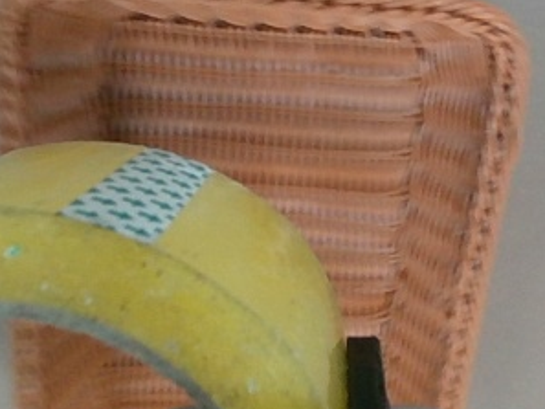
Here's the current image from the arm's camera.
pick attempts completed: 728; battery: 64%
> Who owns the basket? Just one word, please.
Unknown
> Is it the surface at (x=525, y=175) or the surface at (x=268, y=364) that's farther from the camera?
The surface at (x=525, y=175).
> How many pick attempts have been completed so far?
728 pick attempts
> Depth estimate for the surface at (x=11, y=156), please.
14.3cm.
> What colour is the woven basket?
The basket is a light orange-brown.
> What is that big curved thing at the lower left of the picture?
It is a roll of yellowish tape.
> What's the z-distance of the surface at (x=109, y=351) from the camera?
44.4cm.
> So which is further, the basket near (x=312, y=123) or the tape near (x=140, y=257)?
The basket.
